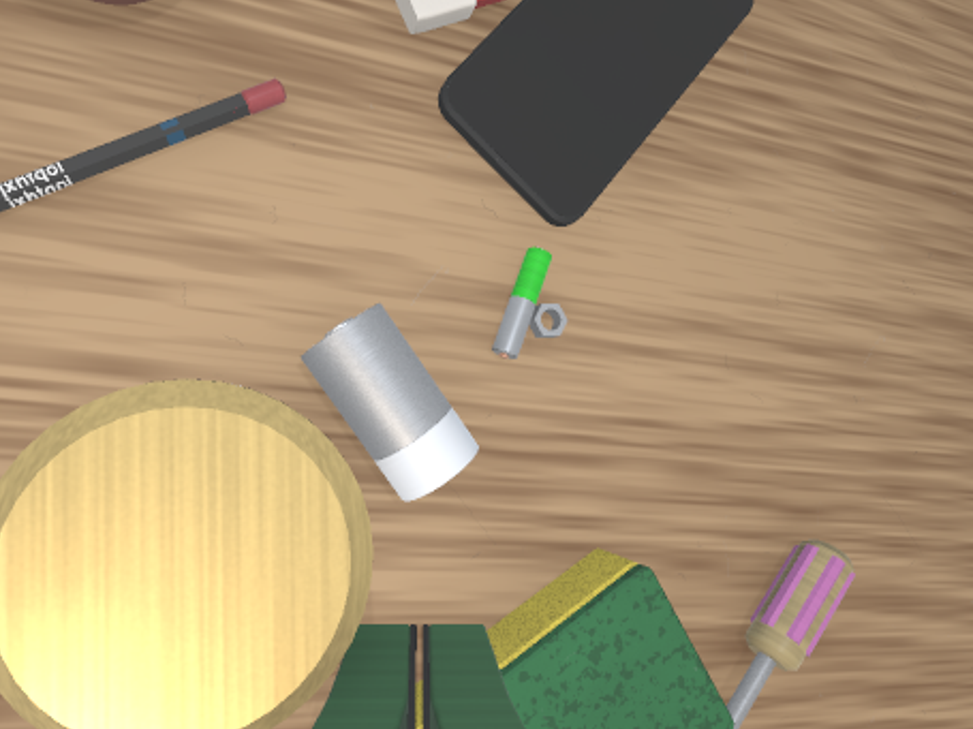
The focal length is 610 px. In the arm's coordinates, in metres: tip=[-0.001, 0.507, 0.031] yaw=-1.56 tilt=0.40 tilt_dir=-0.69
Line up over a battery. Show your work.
Battery: pixel (392, 402)
Spot straight below the gripper: (334, 541)
Error right in the image ≈ 0.014 m
Error up in the image ≈ 0.050 m
Image right, in the arm's axes = (cos(yaw), sin(yaw)) = (cos(-1.56), sin(-1.56)) = (0.011, -1.000)
Image up, in the arm's axes = (-sin(yaw), cos(yaw)) = (1.000, 0.011)
Move = error right × image right + error up × image up = 0.014 × (0.011, -1.000) + 0.050 × (1.000, 0.011) = (0.050, -0.013) m
New position = tip + move = (-0.001, 0.507) + (0.050, -0.013) = (0.049, 0.494) m
Length of the move = √(0.050² + (-0.013)²) = 0.052 m
Already lined up (within 0.02 m)? 0.052 ≥ 0.02, so no
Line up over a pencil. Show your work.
Pencil: pixel (80, 167)
Spot straight below the gripper: (334, 541)
Error right in the image ≈ -0.085 m
Error up in the image ≈ 0.125 m
Image right, in the arm's axes = (cos(yaw), sin(yaw)) = (cos(-1.56), sin(-1.56)) = (0.011, -1.000)
Image up, in the arm's axes = (-sin(yaw), cos(yaw)) = (1.000, 0.011)
Move = error right × image right + error up × image up = -0.085 × (0.011, -1.000) + 0.125 × (1.000, 0.011) = (0.124, 0.086) m
New position = tip + move = (-0.001, 0.507) + (0.124, 0.086) = (0.123, 0.593) m
Length of the move = √(0.124² + 0.086²) = 0.151 m
Already lined up (within 0.02 m)? 0.151 ≥ 0.02, so no
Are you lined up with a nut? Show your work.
Nut: pixel (554, 315)
Spot straight below the gripper: (334, 541)
Error right in the image ≈ 0.087 m
Error up in the image ≈ 0.087 m
Image right, in the arm's axes = (cos(yaw), sin(yaw)) = (cos(-1.56), sin(-1.56)) = (0.011, -1.000)
Image up, in the arm's axes = (-sin(yaw), cos(yaw)) = (1.000, 0.011)
Move = error right × image right + error up × image up = 0.087 × (0.011, -1.000) + 0.087 × (1.000, 0.011) = (0.088, -0.086) m
New position = tip + move = (-0.001, 0.507) + (0.088, -0.086) = (0.087, 0.421) m
Length of the move = √(0.088² + (-0.086)²) = 0.123 m
Lined up (within 0.02 m)? 0.123 ≥ 0.02, so no
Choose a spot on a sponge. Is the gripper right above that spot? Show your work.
Sponge: pixel (606, 683)
Spot straight below the gripper: (334, 541)
Error right in the image ≈ 0.090 m
Error up in the image ≈ -0.046 m
Image right, in the arm's axes = (cos(yaw), sin(yaw)) = (cos(-1.56), sin(-1.56)) = (0.011, -1.000)
Image up, in the arm's axes = (-sin(yaw), cos(yaw)) = (1.000, 0.011)
Move = error right × image right + error up × image up = 0.090 × (0.011, -1.000) + (-0.046) × (1.000, 0.011) = (-0.045, -0.091) m
New position = tip + move = (-0.001, 0.507) + (-0.045, -0.091) = (-0.046, 0.416) m
Length of the move = √((-0.045)² + (-0.091)²) = 0.102 m
Lined up (within 0.02 m)? 0.102 ≥ 0.02, so no
